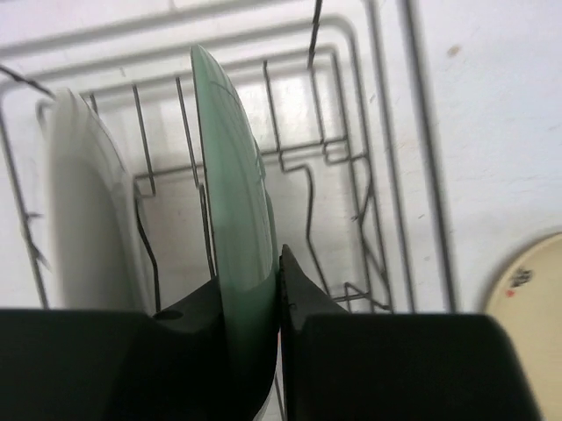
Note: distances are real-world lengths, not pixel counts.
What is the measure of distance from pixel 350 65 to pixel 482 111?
0.103 meters

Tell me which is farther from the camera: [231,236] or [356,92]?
[356,92]

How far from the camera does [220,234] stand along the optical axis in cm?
8.2

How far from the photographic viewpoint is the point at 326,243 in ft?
0.862

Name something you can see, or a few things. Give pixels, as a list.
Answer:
- teal-green round plate (238, 220)

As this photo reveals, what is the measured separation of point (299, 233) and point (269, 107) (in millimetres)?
97

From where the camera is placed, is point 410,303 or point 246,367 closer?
point 246,367

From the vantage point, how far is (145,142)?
259 mm

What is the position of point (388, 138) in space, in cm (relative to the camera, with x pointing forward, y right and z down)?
(25.5, 8.0, -5.8)

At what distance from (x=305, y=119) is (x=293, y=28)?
0.219 feet

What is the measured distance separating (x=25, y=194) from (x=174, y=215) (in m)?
0.120

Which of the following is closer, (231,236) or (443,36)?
(231,236)

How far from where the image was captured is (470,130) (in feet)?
0.829

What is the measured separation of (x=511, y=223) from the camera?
0.843 ft

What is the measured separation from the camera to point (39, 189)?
0.267m

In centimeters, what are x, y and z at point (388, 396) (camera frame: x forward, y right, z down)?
(3.0, 0.9, 1.6)

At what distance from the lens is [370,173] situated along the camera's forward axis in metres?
0.257

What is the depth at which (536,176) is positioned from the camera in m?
0.254
